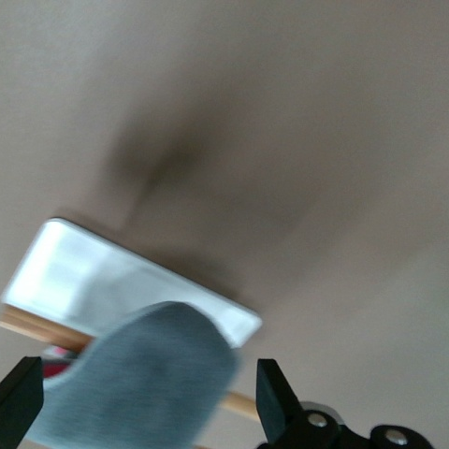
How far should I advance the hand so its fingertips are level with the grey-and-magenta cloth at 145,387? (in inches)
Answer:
3.4
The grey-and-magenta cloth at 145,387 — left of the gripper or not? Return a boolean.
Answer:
True
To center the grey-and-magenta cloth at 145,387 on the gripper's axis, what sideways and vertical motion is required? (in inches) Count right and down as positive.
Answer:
[-0.4, 2.3]
